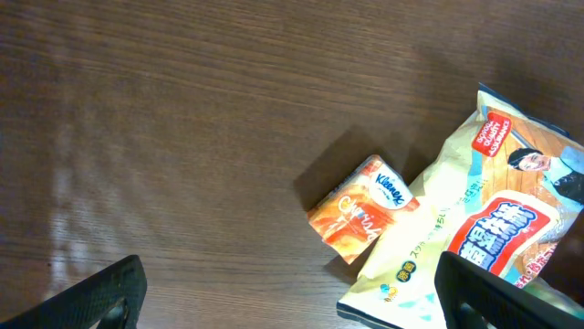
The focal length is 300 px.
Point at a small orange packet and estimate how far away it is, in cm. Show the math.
Position in the image: (351, 216)
Edge pixels: (323, 240), (400, 176)
Size in pixels = √((400 − 323)² + (240 − 176)²) = 100 px
Real size ≈ 7.7 cm
Distance from the camera = focal length × real size / size in pixels = 300 × 7.7 / 100 = 23.1 cm
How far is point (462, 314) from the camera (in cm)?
8.2
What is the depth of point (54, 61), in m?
0.224
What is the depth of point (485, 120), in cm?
20.1
